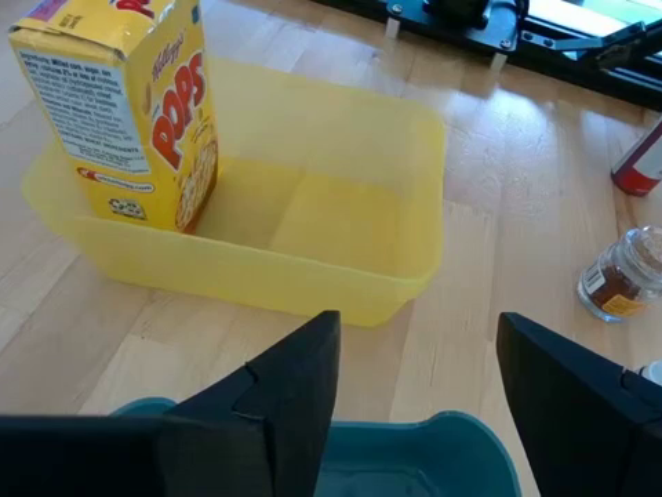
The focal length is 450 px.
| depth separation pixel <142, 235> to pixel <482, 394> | 1.3 inches |
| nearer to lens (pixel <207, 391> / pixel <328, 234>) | Pixel <207, 391> |
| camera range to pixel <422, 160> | 10.9 inches |
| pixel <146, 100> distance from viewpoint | 7.4 inches |
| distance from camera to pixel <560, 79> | 16.6 inches |
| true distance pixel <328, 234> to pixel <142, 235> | 4.6 inches |
